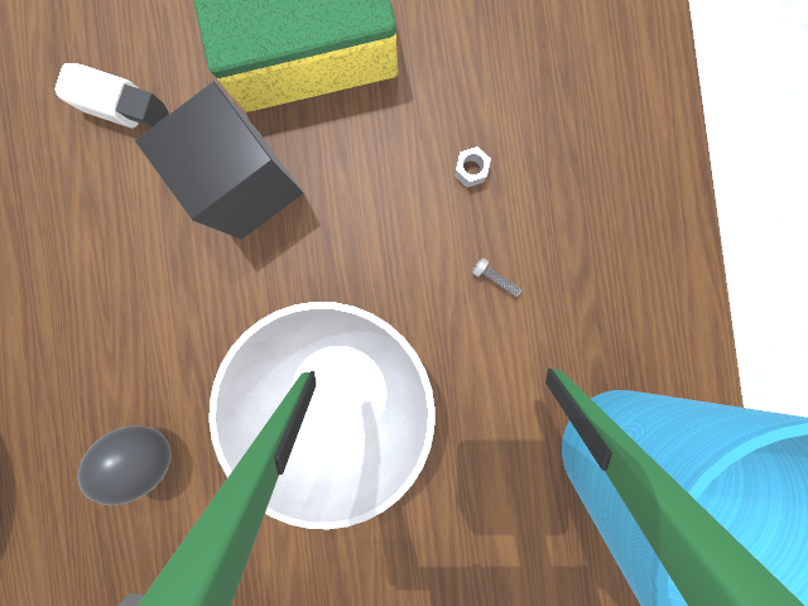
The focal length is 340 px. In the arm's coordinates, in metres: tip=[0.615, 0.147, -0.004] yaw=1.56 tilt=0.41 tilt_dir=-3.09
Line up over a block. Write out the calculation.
Block: pixel (219, 164)
Spot straight below the gripper: (424, 353)
Error right in the image ≈ -0.087 m
Error up in the image ≈ 0.085 m
Image right, in the arm's axes = (cos(yaw), sin(yaw)) = (cos(1.56), sin(1.56)) = (0.011, 1.000)
Image up, in the arm's axes = (-sin(yaw), cos(yaw)) = (-1.000, 0.011)
Move = error right · image right + error up · image up = -0.087 · (0.011, 1.000) + 0.085 · (-1.000, 0.011) = (-0.086, -0.086) m
New position = tip + move = (0.615, 0.147) + (-0.086, -0.086) = (0.529, 0.061) m
Distance to move = √((-0.086)² + (-0.086)²) = 0.122 m
Already lined up (within 0.02 m)? 0.122 ≥ 0.02, so no
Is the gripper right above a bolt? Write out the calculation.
Bolt: pixel (495, 277)
Spot straight below the gripper: (424, 353)
Error right in the image ≈ 0.037 m
Error up in the image ≈ 0.039 m
Image right, in the arm's axes = (cos(yaw), sin(yaw)) = (cos(1.56), sin(1.56)) = (0.011, 1.000)
Image up, in the arm's axes = (-sin(yaw), cos(yaw)) = (-1.000, 0.011)
Move = error right · image right + error up · image up = 0.037 · (0.011, 1.000) + 0.039 · (-1.000, 0.011) = (-0.039, 0.037) m
New position = tip + move = (0.615, 0.147) + (-0.039, 0.037) = (0.576, 0.184) m
Distance to move = √((-0.039)² + 0.037²) = 0.054 m
Lined up (within 0.02 m)? 0.054 ≥ 0.02, so no
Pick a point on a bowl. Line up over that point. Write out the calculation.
Bowl: pixel (345, 418)
Spot straight below the gripper: (424, 353)
Error right in the image ≈ -0.043 m
Error up in the image ≈ -0.033 m
Image right, in the arm's axes = (cos(yaw), sin(yaw)) = (cos(1.56), sin(1.56)) = (0.011, 1.000)
Image up, in the arm's axes = (-sin(yaw), cos(yaw)) = (-1.000, 0.011)
Move = error right · image right + error up · image up = -0.043 · (0.011, 1.000) + (-0.033) · (-1.000, 0.011) = (0.033, -0.043) m
New position = tip + move = (0.615, 0.147) + (0.033, -0.043) = (0.648, 0.104) m
Distance to move = √(0.033² + (-0.043)²) = 0.054 m
Already lined up (within 0.02 m)? 0.054 ≥ 0.02, so no
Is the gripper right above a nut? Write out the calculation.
Nut: pixel (476, 158)
Spot straight below the gripper: (424, 353)
Error right in the image ≈ 0.028 m
Error up in the image ≈ 0.101 m
Image right, in the arm's axes = (cos(yaw), sin(yaw)) = (cos(1.56), sin(1.56)) = (0.011, 1.000)
Image up, in the arm's axes = (-sin(yaw), cos(yaw)) = (-1.000, 0.011)
Move = error right · image right + error up · image up = 0.028 · (0.011, 1.000) + 0.101 · (-1.000, 0.011) = (-0.101, 0.029) m
New position = tip + move = (0.615, 0.147) + (-0.101, 0.029) = (0.514, 0.176) m
Distance to move = √((-0.101)² + 0.029²) = 0.105 m
Lined up (within 0.02 m)? 0.105 ≥ 0.02, so no
